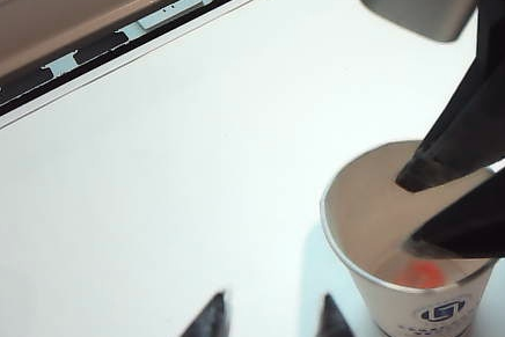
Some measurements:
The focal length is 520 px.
**You're trying to reach the cup seen at x=368, y=213. Move left or right?**
right

**Please estimate the fingertips' distance from the blue logo seen at x=441, y=312. Use meters. Roughly is fine. Just the number.**
0.13

**Is the cup seen at x=368, y=213 beyond where the jaws end up after a 0.062m advance along their pointing direction?**
Yes.

